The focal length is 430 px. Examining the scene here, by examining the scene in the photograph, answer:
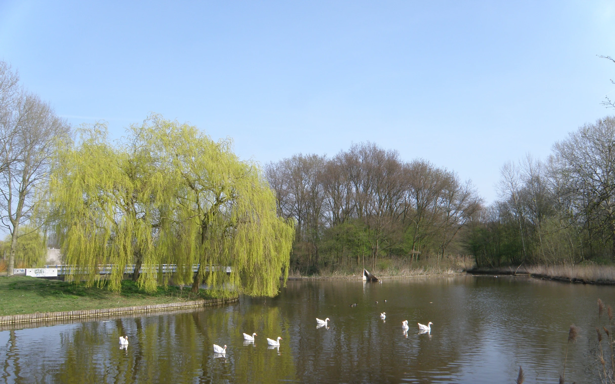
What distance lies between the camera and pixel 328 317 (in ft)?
59.1

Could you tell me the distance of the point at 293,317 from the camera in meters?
18.3

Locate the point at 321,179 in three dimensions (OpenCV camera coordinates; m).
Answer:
(1.57, -1.41, 47.25)

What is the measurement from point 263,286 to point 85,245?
322 inches

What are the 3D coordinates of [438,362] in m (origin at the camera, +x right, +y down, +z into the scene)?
(3.25, 4.25, 10.80)

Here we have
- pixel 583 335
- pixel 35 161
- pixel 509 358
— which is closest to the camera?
pixel 509 358

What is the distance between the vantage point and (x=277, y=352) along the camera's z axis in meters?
12.1

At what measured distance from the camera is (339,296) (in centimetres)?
2689

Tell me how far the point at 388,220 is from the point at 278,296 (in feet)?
69.6

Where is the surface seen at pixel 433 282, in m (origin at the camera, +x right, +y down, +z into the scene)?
(10.81, 7.77, 37.22)

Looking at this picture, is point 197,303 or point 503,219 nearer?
point 197,303

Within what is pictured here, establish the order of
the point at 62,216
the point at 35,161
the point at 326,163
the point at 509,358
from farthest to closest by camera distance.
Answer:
the point at 326,163, the point at 35,161, the point at 62,216, the point at 509,358

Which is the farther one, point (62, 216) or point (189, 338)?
point (62, 216)

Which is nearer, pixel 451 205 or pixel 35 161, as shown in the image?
pixel 35 161

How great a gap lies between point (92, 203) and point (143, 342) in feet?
28.5

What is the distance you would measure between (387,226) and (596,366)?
35570 mm

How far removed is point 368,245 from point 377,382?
36874 millimetres

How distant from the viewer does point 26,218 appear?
28922 millimetres

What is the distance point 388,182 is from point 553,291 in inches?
902

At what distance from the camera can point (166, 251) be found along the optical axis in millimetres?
20531

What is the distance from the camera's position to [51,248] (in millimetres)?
53062

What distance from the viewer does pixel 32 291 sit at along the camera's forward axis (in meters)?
20.8

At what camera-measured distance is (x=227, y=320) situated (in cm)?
1739
